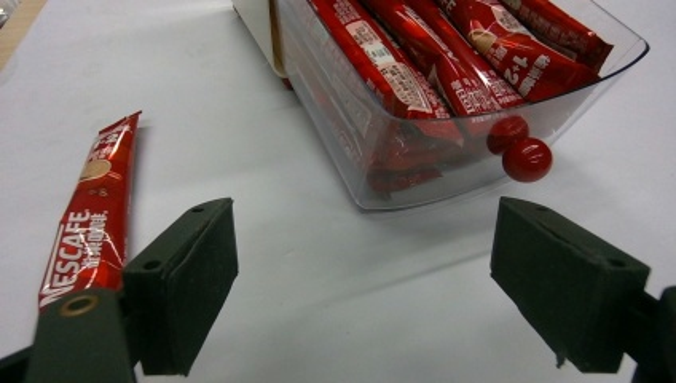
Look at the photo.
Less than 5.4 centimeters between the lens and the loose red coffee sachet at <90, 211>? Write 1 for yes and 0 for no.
0
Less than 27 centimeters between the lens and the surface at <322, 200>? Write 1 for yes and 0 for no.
1
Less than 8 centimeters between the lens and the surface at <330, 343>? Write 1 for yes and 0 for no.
0
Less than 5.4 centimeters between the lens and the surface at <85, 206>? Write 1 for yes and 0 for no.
0
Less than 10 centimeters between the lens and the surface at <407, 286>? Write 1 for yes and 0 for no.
0
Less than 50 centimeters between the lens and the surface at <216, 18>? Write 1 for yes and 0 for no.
1
